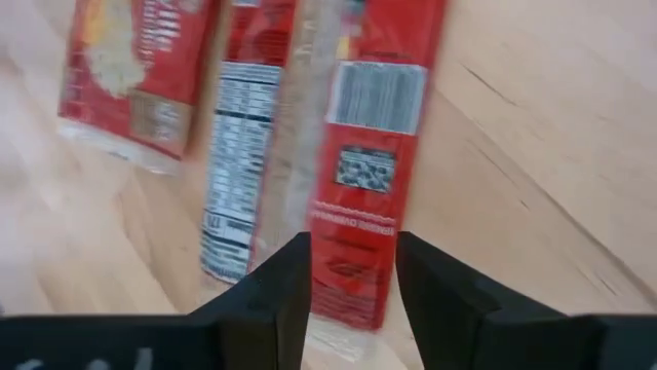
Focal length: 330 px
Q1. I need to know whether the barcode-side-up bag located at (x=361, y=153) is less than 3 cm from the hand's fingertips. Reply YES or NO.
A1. NO

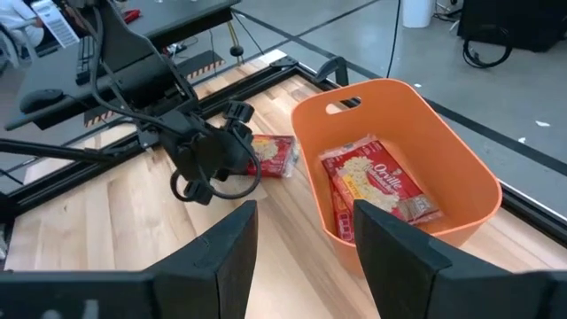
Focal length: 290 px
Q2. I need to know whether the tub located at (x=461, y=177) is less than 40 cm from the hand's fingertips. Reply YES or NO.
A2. YES

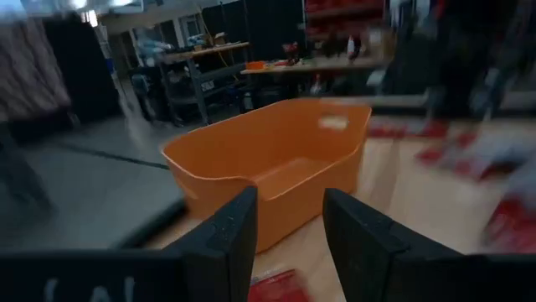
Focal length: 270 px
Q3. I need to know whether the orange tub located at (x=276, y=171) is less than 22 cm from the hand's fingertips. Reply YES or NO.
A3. NO

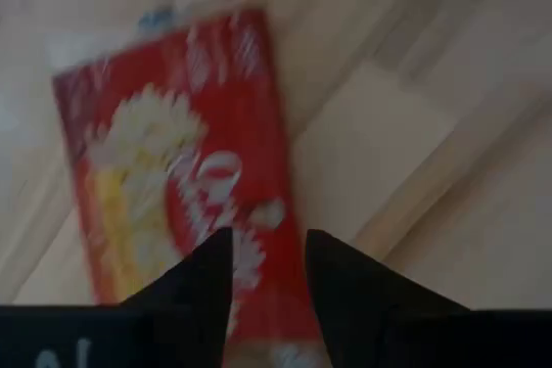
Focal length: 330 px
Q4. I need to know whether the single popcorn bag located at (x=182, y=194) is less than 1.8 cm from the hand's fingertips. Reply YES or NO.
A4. NO

